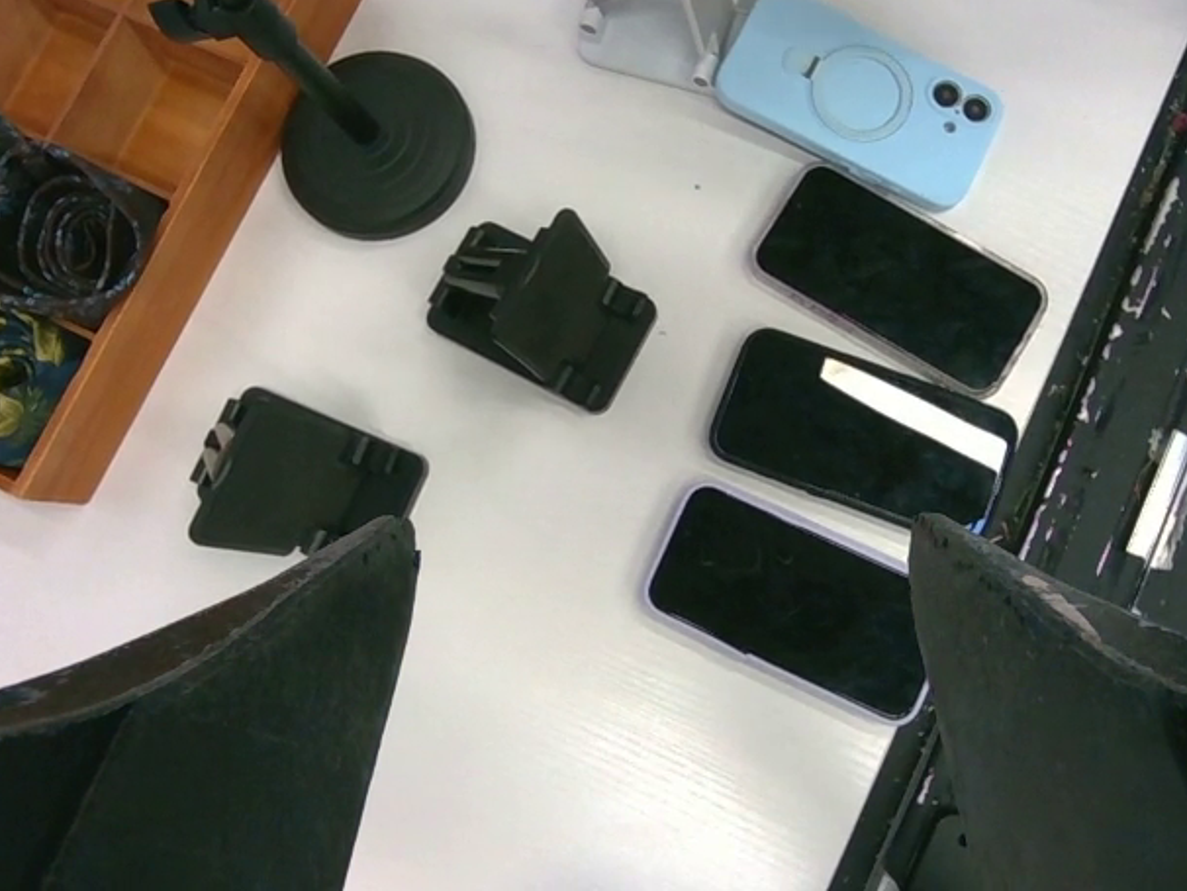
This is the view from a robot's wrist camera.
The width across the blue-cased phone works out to 78 mm.
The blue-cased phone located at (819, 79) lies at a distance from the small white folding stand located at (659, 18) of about 100 mm.
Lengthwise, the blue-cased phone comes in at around 151 mm.
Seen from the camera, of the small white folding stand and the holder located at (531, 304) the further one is the small white folding stand.
